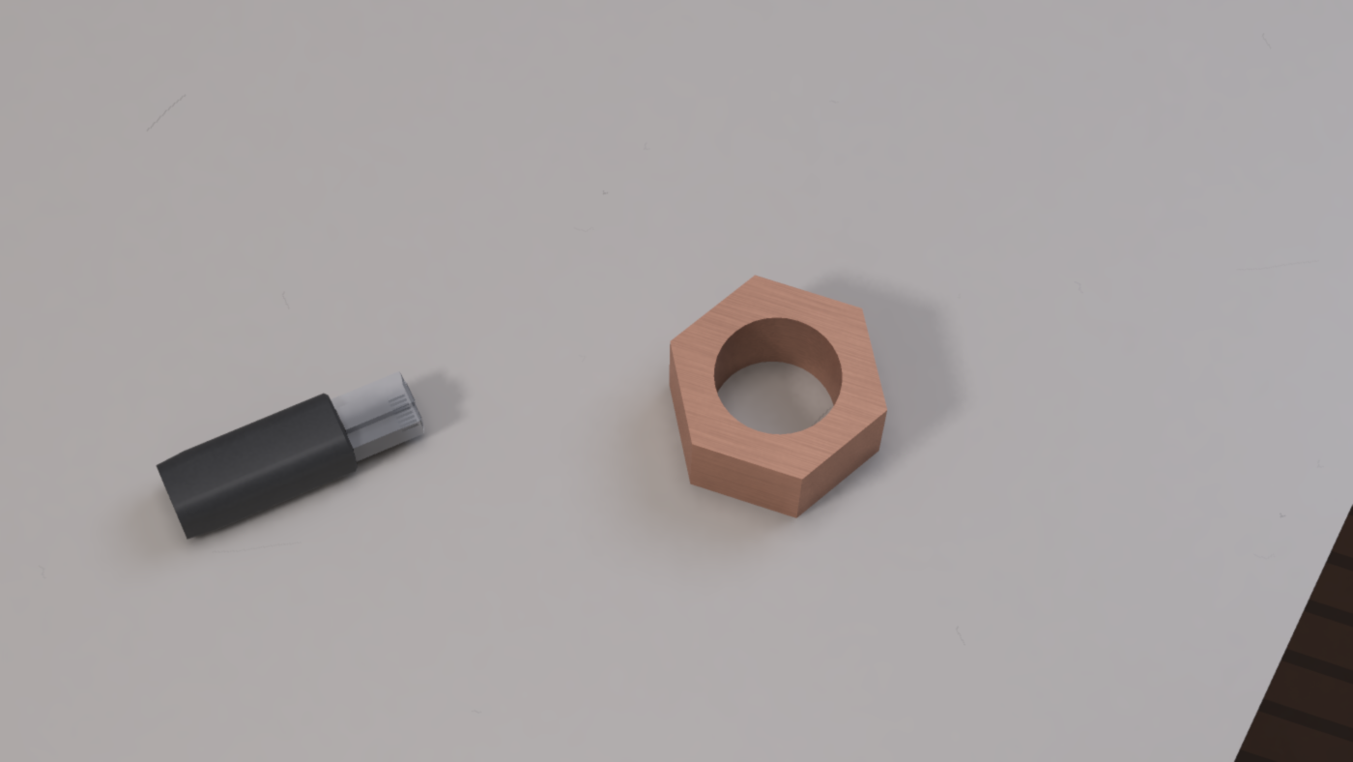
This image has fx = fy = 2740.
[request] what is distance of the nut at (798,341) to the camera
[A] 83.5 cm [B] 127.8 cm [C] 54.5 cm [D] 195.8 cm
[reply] [C] 54.5 cm
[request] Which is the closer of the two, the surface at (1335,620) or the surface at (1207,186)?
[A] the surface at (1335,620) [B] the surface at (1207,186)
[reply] [B] the surface at (1207,186)
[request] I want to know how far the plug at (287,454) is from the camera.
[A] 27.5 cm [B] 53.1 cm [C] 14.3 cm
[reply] [B] 53.1 cm
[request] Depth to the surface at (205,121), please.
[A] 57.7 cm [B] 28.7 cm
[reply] [A] 57.7 cm
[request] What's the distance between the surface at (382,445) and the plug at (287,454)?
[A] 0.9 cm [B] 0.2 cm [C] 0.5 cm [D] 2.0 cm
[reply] [D] 2.0 cm
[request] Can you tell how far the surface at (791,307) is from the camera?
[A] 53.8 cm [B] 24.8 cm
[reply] [A] 53.8 cm
